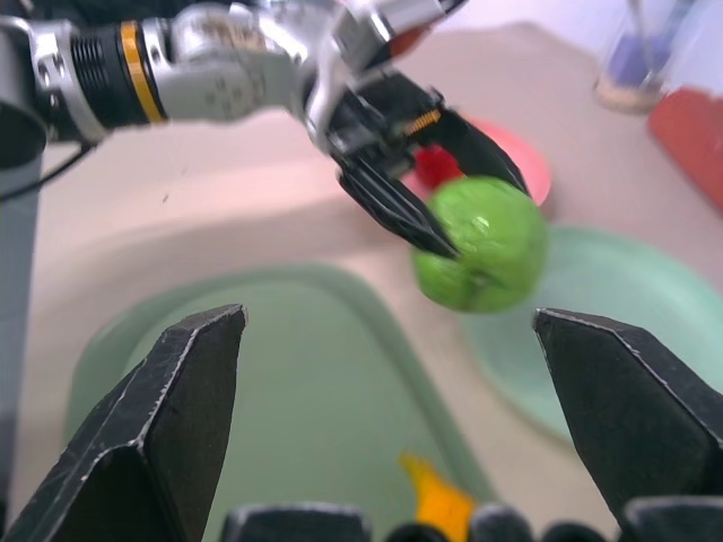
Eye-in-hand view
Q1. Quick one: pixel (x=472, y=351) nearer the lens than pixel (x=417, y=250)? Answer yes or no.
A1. No

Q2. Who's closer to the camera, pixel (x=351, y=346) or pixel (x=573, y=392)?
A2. Pixel (x=573, y=392)

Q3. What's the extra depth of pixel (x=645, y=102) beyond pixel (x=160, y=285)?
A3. 22.7 cm

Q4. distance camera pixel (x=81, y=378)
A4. 27.9 cm

